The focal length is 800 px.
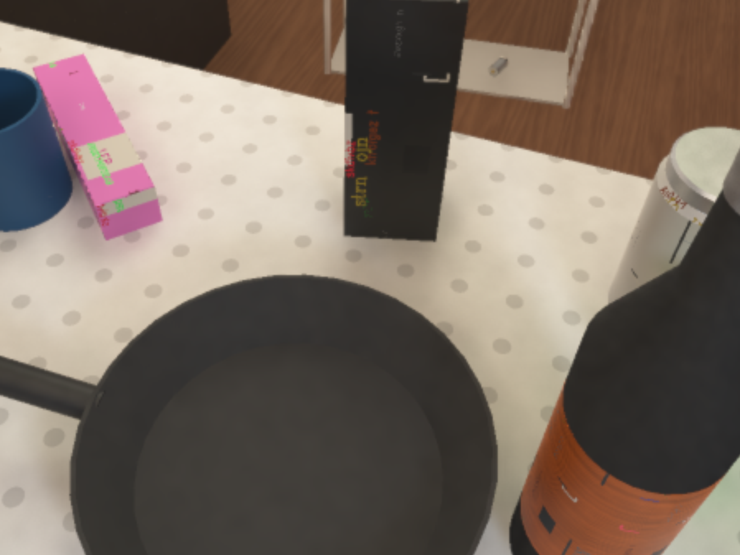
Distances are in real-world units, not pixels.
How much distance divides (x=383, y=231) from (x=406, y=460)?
18.7 centimetres

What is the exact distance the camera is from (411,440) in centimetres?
50.8

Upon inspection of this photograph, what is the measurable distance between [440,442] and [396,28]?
0.255 m

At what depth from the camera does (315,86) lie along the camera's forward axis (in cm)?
180.3

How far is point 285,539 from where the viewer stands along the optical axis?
0.466 metres

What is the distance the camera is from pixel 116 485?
18.48 inches

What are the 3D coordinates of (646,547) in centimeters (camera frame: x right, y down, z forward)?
(12.8, 12.5, 38.0)

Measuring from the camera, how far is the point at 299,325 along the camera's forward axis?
0.547 metres

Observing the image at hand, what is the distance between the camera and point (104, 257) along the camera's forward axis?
1.967 feet

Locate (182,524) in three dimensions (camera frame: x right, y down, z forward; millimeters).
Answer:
(-109, 142, 470)

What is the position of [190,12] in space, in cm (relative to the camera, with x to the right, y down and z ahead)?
(-38.6, -57.0, 168.6)

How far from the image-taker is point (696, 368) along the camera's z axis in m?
0.291

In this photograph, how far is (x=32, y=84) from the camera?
0.587 m

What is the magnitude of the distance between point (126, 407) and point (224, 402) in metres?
0.062

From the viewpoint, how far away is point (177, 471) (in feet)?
1.607
